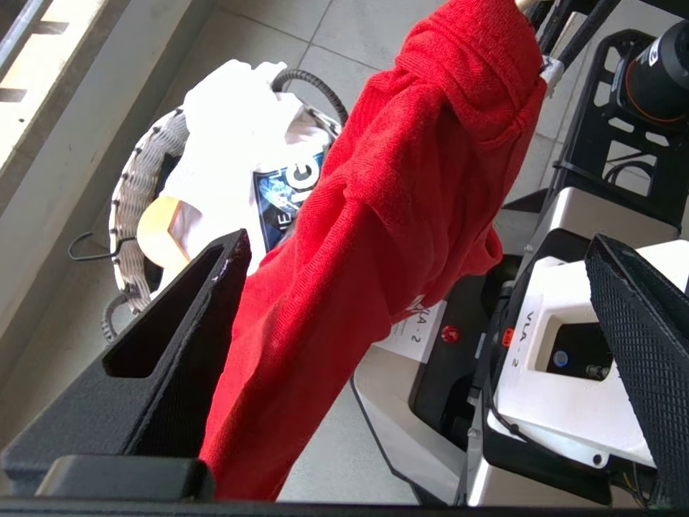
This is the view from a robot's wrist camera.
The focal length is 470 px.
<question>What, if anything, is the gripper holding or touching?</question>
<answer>A red garment lies between the open jaws, but it is not clear that the gripper is holding or touching it.</answer>
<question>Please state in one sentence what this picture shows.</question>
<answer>The picture shows a red garment between the black jaws of a gripper, with a basket of white clothing and some robotic equipment behind it.</answer>
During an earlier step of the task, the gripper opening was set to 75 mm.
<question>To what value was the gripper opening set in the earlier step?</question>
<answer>75 mm</answer>
<question>Range to the white printed T-shirt at pixel 235,129 (m)?</question>
<answer>0.654 m</answer>
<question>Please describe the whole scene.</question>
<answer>A red fabric garment hangs across the centre of the view, between two black gripper jaws. To the left, a woven basket containing white printed clothing stands on a grey tiled floor. To the right, there is black and white equipment with visible cables.</answer>
